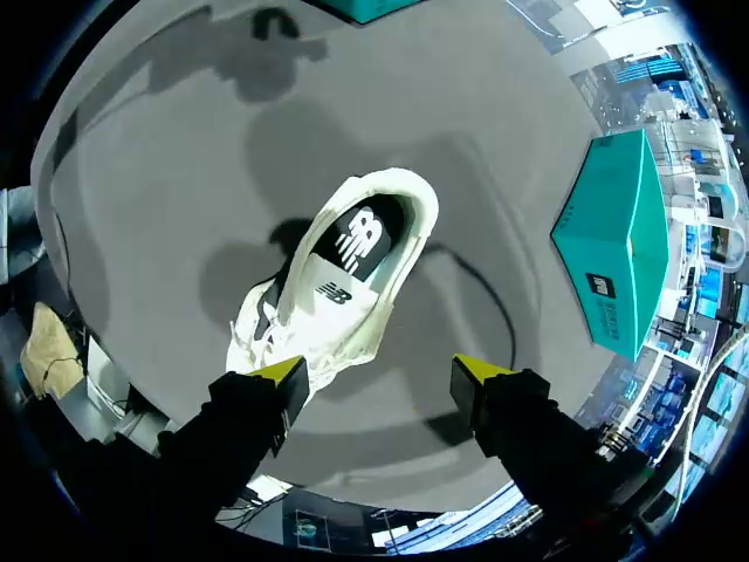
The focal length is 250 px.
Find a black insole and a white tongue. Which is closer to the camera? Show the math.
Black insole: at (365, 233), depth ≈ 21.6 cm
White tongue: at (334, 301), depth ≈ 17.3 cm
Compare the depths: 17.3 < 21.6
Closer: white tongue
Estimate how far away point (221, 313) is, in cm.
23.3
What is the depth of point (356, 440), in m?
0.303
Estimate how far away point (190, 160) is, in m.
0.197
